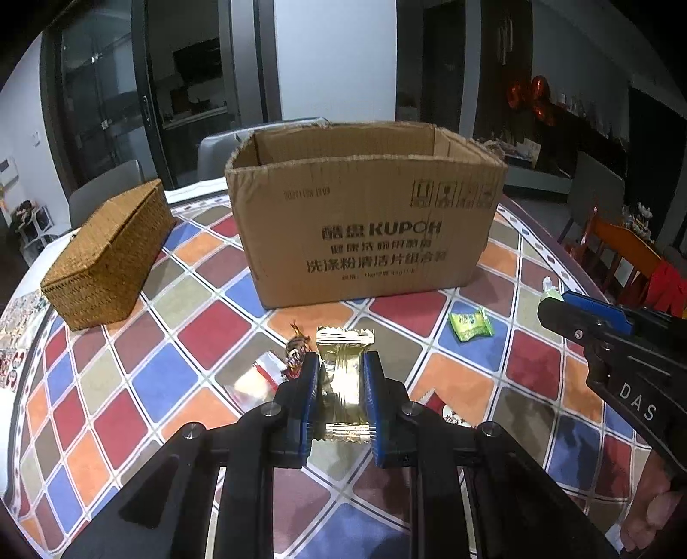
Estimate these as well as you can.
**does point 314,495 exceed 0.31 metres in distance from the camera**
No.

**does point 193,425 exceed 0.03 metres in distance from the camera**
Yes.

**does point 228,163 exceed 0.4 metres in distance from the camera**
No.

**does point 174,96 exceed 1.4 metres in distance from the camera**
Yes.

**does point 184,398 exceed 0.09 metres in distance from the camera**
Yes.

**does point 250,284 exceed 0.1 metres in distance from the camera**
Yes.

